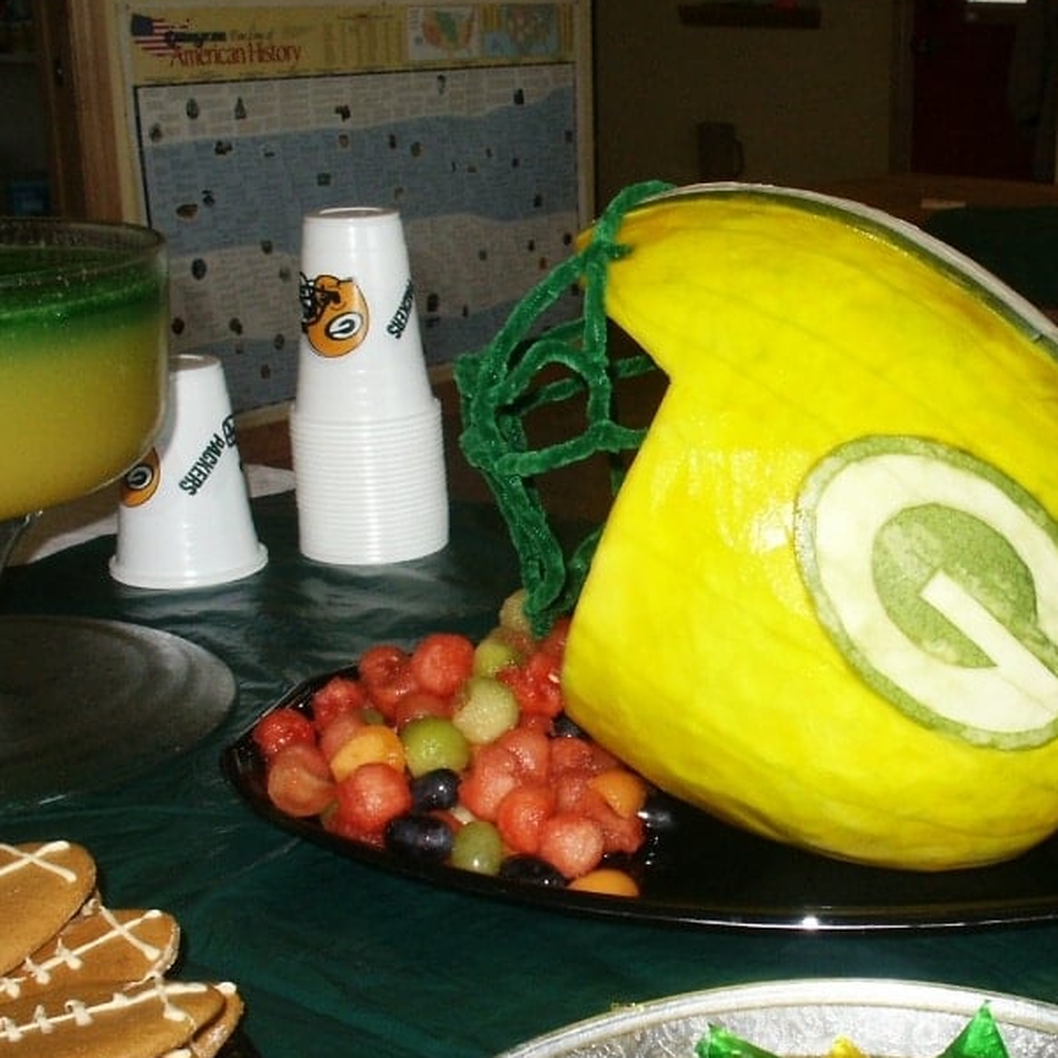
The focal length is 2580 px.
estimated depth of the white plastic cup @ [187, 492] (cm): 135.9
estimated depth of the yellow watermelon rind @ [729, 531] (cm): 88.3
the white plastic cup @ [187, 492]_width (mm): 69
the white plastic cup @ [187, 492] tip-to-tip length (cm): 12.4
